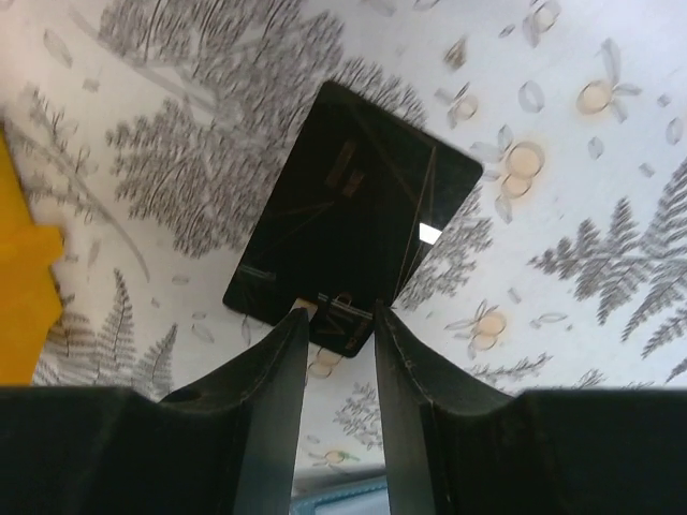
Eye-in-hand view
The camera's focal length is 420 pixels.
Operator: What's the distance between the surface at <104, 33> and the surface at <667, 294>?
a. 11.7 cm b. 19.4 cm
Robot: b.
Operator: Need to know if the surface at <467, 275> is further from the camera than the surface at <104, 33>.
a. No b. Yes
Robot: b.
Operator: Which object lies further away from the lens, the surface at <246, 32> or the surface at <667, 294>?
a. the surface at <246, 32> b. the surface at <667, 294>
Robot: b.
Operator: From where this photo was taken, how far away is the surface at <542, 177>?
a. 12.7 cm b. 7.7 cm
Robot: a.
